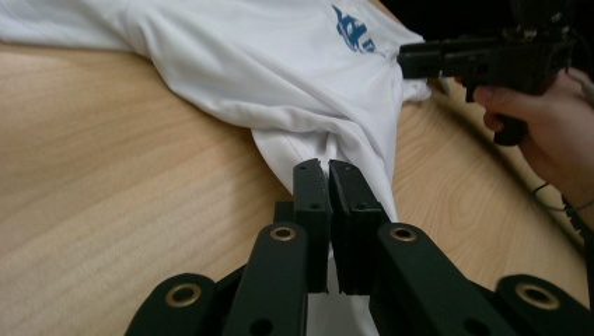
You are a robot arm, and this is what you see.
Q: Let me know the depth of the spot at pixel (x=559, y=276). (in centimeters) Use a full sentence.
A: The spot at pixel (x=559, y=276) has a depth from the camera of 25.0 centimeters.
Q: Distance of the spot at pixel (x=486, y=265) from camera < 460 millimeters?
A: yes
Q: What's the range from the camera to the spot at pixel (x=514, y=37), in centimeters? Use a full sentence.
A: In camera coordinates, the spot at pixel (x=514, y=37) has a depth of 26.1 centimeters.
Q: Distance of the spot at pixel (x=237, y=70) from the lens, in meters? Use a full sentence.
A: In this image, the depth of the spot at pixel (x=237, y=70) is roughly 0.155 meters.
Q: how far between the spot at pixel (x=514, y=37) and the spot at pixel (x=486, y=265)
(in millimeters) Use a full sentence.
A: Taking depth into account, the spot at pixel (x=514, y=37) and the spot at pixel (x=486, y=265) are 197 millimeters apart.
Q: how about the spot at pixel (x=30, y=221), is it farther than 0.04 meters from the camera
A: yes
